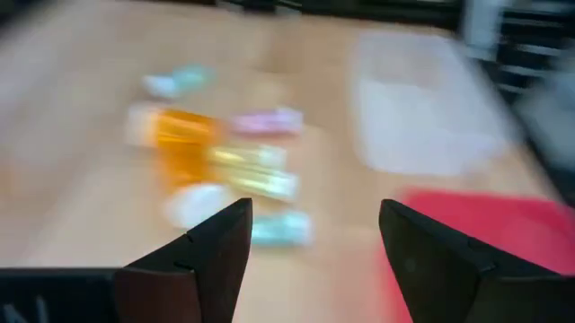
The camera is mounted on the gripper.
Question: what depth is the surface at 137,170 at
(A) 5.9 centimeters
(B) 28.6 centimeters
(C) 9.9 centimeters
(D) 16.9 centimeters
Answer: (B)

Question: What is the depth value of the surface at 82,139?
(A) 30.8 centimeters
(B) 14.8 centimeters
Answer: (A)

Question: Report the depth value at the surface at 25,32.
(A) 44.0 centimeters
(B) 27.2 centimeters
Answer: (A)

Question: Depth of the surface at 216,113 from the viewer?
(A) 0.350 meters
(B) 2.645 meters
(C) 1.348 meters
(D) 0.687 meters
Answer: (A)

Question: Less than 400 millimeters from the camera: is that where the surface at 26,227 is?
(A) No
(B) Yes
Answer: (B)

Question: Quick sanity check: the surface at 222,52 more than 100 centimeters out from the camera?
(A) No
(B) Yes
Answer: (A)

